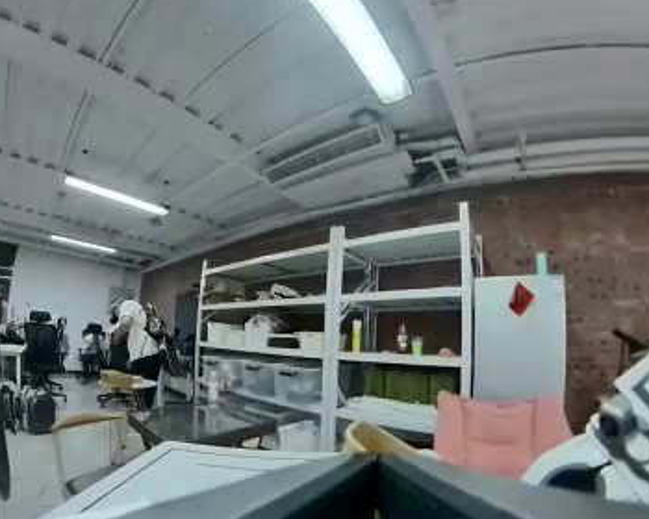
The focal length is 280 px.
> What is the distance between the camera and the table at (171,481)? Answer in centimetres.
approximately 46 centimetres
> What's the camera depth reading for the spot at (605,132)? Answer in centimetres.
approximately 170 centimetres
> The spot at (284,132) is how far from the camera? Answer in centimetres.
approximately 228 centimetres
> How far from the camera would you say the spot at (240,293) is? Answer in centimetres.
approximately 380 centimetres
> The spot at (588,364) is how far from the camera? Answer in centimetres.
approximately 140 centimetres
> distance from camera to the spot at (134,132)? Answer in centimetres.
approximately 252 centimetres
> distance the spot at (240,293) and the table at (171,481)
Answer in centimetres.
approximately 344 centimetres
